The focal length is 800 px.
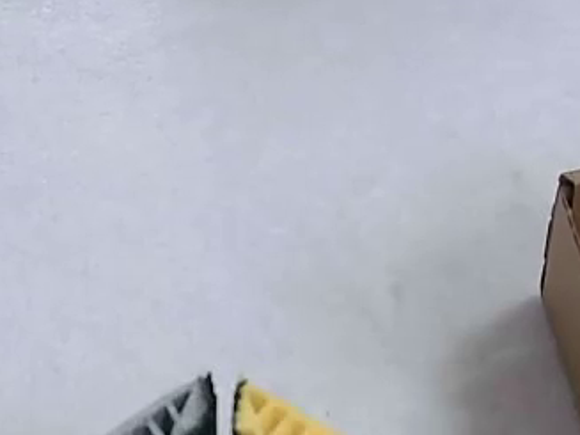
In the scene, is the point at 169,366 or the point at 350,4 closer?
the point at 169,366

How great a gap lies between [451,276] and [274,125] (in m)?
0.099

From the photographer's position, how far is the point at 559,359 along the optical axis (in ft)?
0.756

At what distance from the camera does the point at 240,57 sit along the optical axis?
346 mm

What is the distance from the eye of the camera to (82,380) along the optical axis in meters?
0.247

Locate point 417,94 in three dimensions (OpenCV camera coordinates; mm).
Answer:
(49, -47, 315)

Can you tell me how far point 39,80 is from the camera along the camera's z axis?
35.4cm

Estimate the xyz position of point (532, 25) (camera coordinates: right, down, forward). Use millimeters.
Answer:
(98, -77, 333)

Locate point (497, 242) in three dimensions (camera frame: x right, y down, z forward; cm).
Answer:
(6.8, 0.8, 26.2)

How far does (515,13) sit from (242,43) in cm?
11.5

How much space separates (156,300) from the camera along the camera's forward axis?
10.41 inches

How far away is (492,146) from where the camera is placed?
0.957 feet

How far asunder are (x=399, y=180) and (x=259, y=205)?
0.051 meters

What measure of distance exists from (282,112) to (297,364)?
116 mm

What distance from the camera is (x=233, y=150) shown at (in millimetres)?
308

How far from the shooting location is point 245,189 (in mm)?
294

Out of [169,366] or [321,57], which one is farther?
[321,57]

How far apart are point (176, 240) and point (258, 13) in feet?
0.434

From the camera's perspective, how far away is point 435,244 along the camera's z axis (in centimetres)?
26.5

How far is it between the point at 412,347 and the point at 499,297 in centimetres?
3.2

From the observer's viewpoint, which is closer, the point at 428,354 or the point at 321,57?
the point at 428,354
